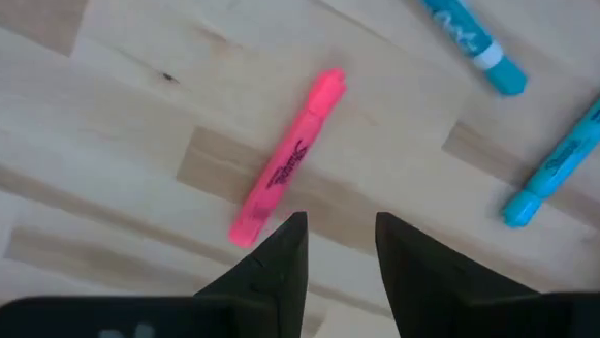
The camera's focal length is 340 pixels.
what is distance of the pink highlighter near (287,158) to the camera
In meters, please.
0.197 m
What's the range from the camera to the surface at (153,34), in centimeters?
18.3 cm
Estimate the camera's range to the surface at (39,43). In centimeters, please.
17.8 cm
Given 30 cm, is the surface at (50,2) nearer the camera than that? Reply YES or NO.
YES
